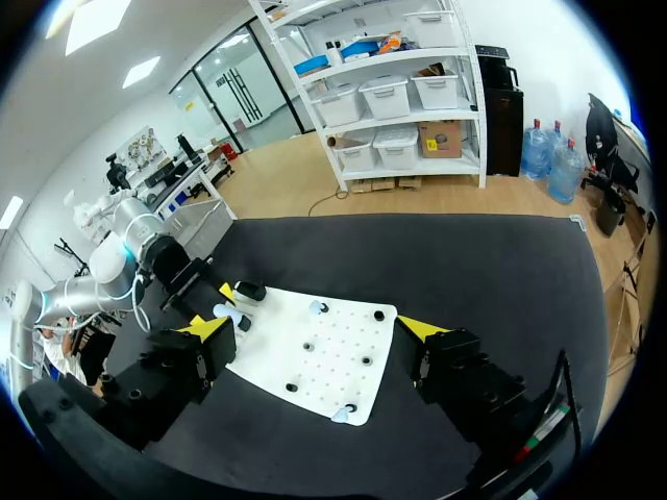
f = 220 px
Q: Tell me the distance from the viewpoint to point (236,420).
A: Roughly 0.22m.
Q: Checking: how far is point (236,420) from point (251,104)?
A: Approximately 4.29m.
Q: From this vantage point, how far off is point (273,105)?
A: Roughly 3.24m from the viewpoint.
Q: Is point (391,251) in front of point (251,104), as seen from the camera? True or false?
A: true
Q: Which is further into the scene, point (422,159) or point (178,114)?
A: I'd go with point (178,114).
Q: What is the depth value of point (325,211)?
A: 1.76m, roughly.
